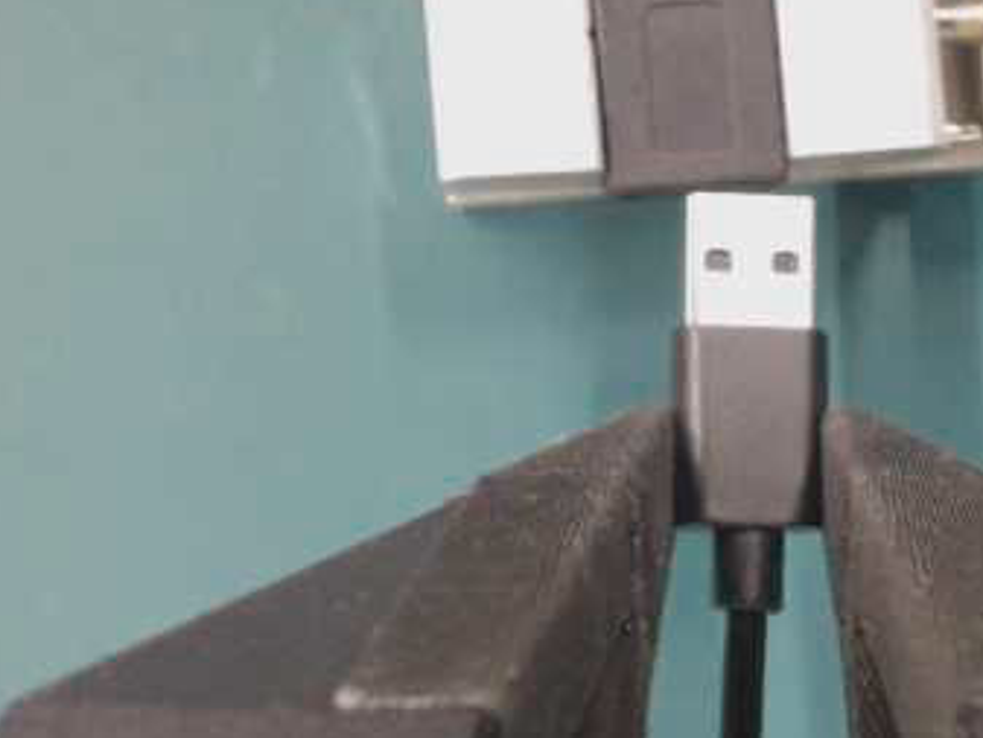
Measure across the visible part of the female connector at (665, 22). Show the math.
True span ≈ 1.7 cm
Endpoints: (594, 28), (774, 13)
Span in the image = sqrt((774 - 594)^2 + (28 - 13)^2) = 181 px
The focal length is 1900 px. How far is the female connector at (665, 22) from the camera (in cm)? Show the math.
Distance from the camera = focal length * true span / span in the image = 1900 * 1.7 / 181 = 17.8 cm
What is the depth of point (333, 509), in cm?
19.3
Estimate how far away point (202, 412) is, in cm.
19.1
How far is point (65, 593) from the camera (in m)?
0.189
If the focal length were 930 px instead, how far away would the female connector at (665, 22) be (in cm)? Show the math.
Distance from the camera = focal length * true span / span in the image = 930 * 1.7 / 181 = 8.7 cm
